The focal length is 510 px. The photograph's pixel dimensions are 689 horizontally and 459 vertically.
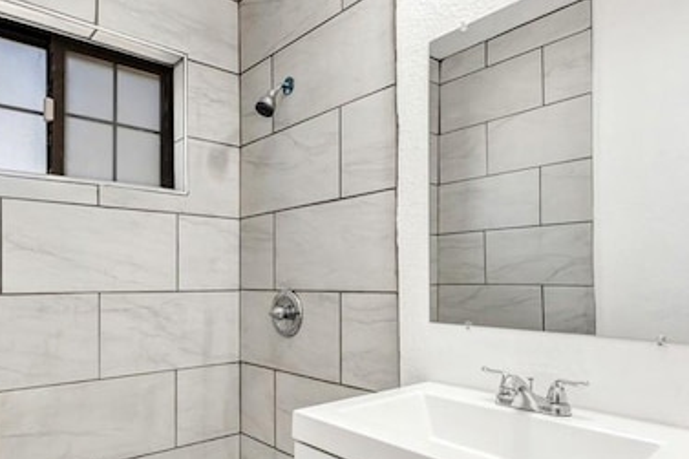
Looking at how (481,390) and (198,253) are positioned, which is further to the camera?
(198,253)

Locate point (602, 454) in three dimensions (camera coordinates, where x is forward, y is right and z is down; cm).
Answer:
(103, 49, 44)

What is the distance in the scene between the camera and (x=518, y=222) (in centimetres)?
134

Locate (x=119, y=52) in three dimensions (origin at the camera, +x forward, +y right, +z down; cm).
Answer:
(194, -88, -68)

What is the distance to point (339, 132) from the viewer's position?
5.69 feet

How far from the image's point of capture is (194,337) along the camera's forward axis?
6.32 ft

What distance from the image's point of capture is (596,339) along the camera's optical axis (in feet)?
3.84

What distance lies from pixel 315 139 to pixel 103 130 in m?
0.83

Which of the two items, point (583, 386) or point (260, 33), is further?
point (260, 33)

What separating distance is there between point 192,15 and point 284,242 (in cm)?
99

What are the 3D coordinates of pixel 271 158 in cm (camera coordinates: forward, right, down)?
(199, -30, -27)

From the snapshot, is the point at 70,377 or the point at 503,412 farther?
the point at 70,377

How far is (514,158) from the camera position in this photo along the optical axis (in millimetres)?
1364

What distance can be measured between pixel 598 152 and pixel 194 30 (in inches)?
61.3

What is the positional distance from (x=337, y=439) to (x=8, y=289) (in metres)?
1.16

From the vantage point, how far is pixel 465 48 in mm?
1459

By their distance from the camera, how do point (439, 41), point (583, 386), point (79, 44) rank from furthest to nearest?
point (79, 44) → point (439, 41) → point (583, 386)

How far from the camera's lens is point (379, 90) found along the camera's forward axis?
64.3 inches

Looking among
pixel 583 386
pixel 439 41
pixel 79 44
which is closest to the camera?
pixel 583 386

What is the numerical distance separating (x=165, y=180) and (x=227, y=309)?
1.94ft

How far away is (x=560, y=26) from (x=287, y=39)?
0.99 metres

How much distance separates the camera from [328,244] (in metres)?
1.74

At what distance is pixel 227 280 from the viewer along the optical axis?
2.06 m
